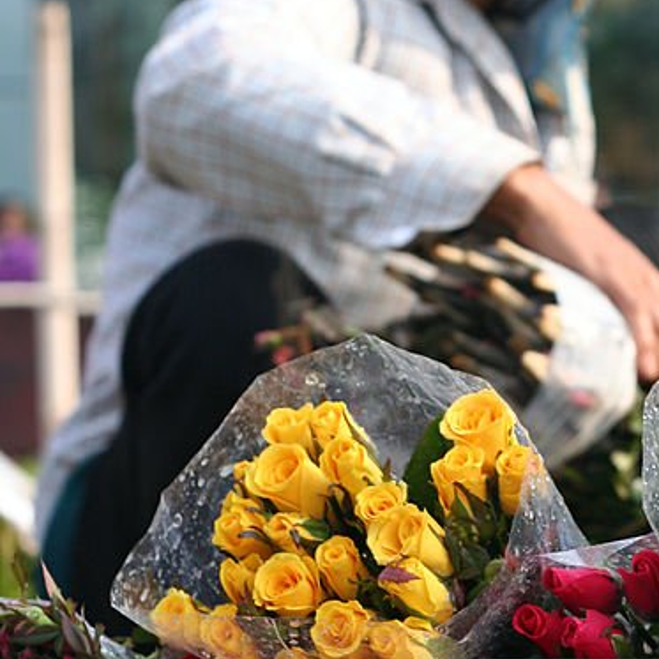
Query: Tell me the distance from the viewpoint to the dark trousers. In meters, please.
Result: Approx. 2.28 m
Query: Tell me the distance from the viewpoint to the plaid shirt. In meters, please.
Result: Approx. 2.15 m
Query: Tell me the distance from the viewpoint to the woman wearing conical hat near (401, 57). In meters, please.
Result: Approx. 2.36 m
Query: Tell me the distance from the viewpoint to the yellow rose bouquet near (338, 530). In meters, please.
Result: Approx. 1.68 m
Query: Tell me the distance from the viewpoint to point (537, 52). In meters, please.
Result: Approx. 2.47 m
